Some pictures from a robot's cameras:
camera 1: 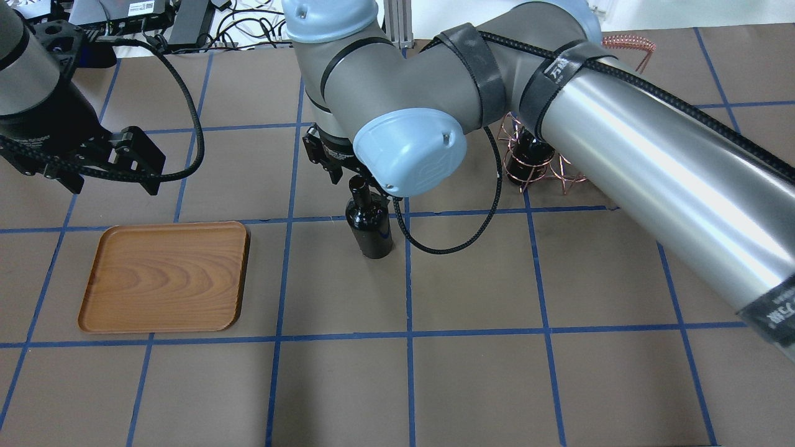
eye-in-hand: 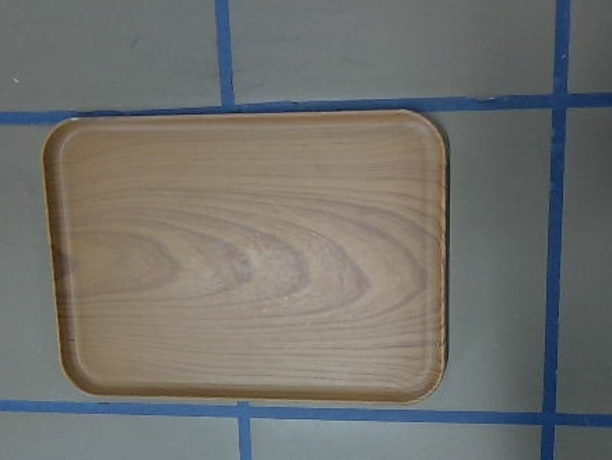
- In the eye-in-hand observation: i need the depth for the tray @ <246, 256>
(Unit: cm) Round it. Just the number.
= 50
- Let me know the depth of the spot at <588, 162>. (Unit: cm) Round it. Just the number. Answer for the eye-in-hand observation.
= 45
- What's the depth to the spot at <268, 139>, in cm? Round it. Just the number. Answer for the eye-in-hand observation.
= 49
